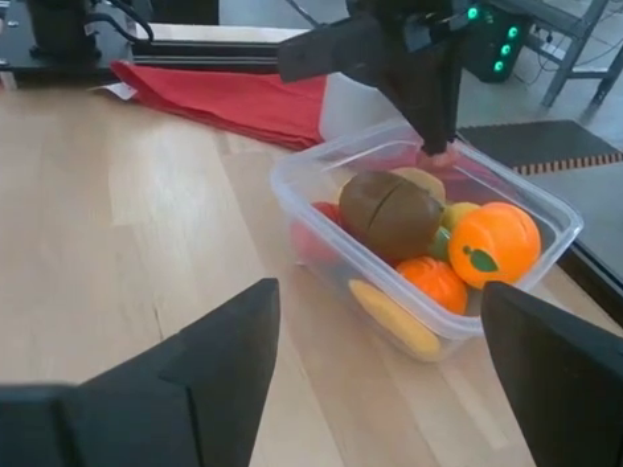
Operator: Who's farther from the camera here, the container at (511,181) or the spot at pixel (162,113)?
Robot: That would be the spot at pixel (162,113).
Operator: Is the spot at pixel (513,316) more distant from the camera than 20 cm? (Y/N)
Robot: N.
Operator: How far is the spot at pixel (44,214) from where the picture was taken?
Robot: The camera is 32.3 cm from the spot at pixel (44,214).
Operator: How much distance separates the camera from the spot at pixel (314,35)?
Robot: It's about 21.8 cm away.
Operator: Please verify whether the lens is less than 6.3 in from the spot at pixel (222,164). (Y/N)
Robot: N.
